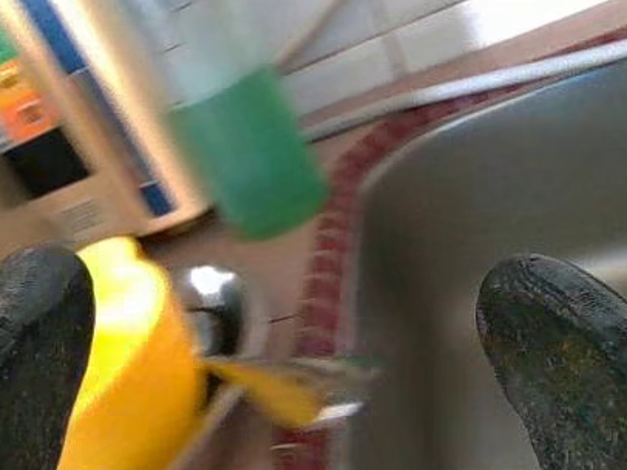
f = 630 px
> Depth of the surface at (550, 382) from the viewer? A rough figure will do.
It's about 0.08 m away.
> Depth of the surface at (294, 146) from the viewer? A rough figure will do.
It's about 0.33 m away.
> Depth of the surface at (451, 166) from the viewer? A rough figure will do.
It's about 0.40 m away.
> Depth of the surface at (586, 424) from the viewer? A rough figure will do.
It's about 0.08 m away.
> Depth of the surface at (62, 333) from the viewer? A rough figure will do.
It's about 0.08 m away.
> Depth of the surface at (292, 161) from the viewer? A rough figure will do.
It's about 0.33 m away.
